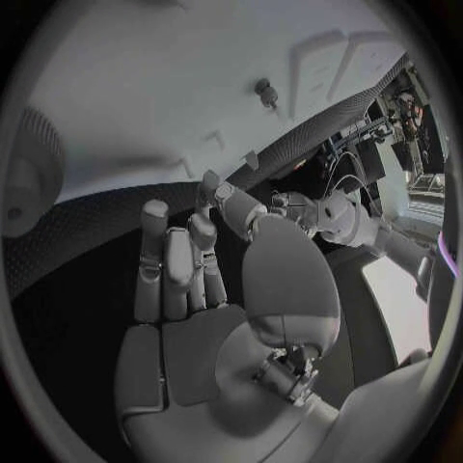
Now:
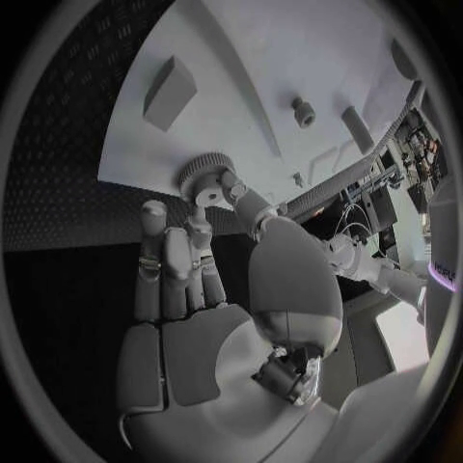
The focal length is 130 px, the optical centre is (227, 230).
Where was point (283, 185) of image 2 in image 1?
[237, 116]
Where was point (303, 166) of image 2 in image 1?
[273, 63]
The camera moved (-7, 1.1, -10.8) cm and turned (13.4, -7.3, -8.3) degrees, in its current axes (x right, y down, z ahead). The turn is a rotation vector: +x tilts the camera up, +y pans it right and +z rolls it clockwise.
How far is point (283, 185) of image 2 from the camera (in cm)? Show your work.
Same point in image 1: (237, 116)
Lens distortion: too large to triangulate
Depth ≈ 22.4 cm
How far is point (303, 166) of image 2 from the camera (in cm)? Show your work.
Same point in image 1: (273, 63)
Lens distortion: too large to triangulate
Depth ≈ 18.1 cm
